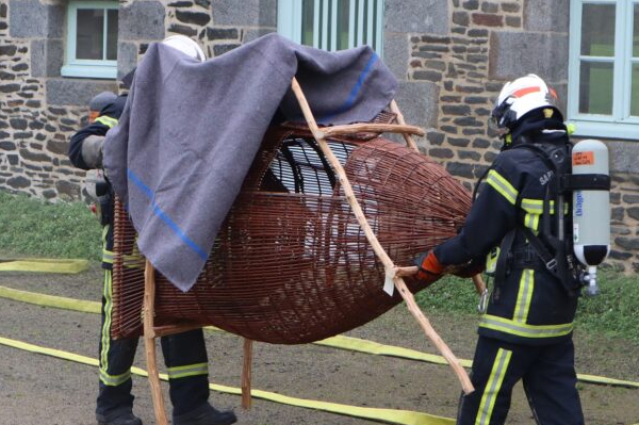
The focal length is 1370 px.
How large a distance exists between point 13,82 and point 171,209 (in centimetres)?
780

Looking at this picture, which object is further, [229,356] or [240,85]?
[229,356]

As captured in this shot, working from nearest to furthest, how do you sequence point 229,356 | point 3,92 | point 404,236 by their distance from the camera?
1. point 404,236
2. point 229,356
3. point 3,92

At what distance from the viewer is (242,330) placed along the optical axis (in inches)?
232

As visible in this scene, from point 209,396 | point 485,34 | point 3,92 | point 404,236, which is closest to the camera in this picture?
point 404,236

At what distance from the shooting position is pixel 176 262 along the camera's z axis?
558 cm

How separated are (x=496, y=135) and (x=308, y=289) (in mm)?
4756

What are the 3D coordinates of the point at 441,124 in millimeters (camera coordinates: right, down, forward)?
(916, -665, 10310)

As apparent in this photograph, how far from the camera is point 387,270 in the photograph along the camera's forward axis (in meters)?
5.32

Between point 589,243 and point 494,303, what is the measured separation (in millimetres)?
454

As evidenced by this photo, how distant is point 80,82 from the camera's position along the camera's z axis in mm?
12472

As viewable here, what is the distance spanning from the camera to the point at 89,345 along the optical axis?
8.42m

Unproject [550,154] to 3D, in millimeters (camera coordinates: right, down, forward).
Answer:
(904, -226, 5393)

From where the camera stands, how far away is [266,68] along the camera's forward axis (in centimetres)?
549

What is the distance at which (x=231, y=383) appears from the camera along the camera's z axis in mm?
7504

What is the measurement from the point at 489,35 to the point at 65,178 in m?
4.54

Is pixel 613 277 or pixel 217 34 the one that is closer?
pixel 613 277

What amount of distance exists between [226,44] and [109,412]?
552cm

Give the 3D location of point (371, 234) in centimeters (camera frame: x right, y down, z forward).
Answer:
(20, 9, 530)

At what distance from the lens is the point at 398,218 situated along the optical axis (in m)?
5.49

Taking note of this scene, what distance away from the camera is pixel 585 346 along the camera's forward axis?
857cm

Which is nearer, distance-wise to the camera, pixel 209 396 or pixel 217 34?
pixel 209 396

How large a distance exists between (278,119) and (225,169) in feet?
1.30
